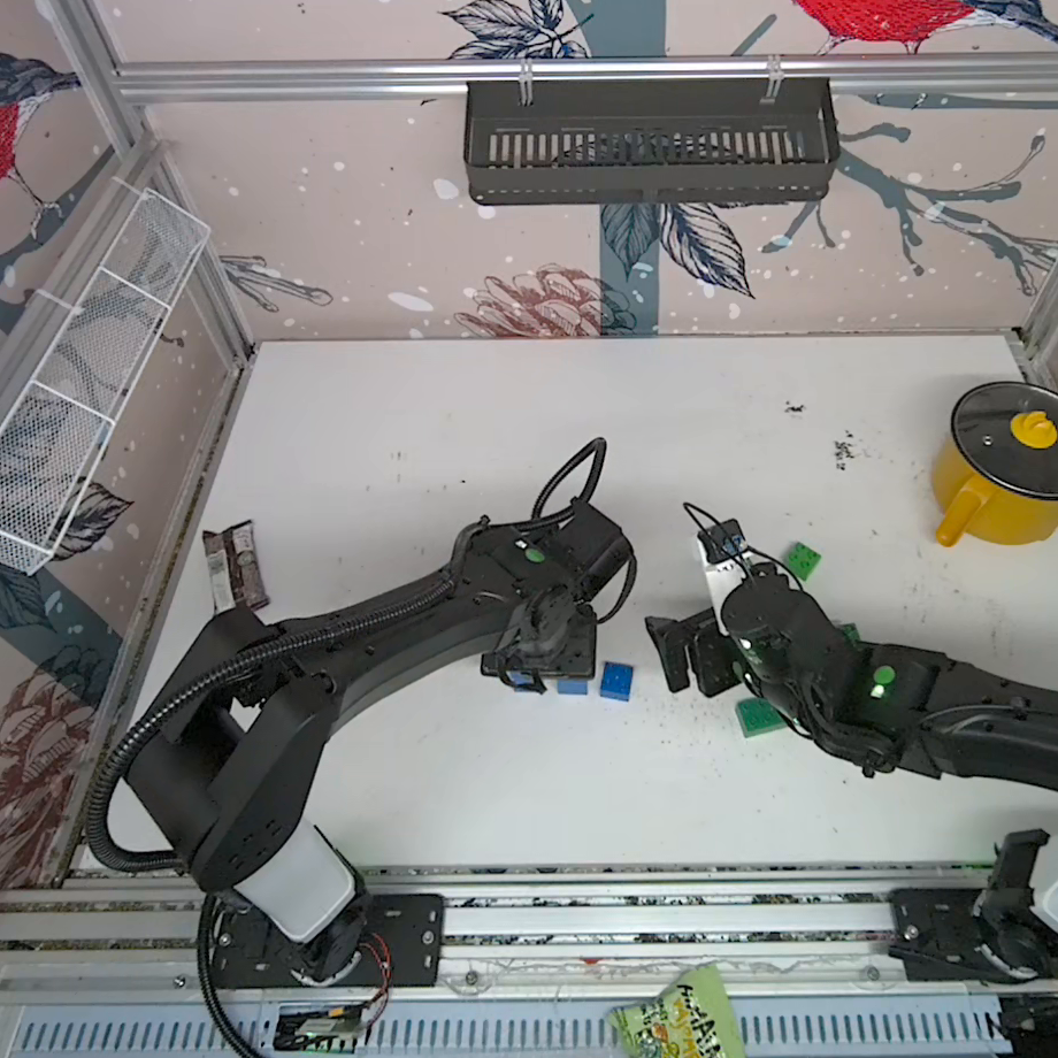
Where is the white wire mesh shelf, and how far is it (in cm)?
(25, 477), 81.0 cm
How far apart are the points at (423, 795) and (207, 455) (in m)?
0.591
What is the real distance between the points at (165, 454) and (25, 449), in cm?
34.9
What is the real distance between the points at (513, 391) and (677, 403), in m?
0.232
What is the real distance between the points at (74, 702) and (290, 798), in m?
0.594
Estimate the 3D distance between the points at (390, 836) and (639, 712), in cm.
27.4
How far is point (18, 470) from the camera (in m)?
0.809
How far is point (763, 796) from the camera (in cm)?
83.4
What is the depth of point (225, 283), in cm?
118.9
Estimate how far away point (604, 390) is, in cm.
118.4
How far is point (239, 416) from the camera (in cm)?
115.5
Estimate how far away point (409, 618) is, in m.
0.537
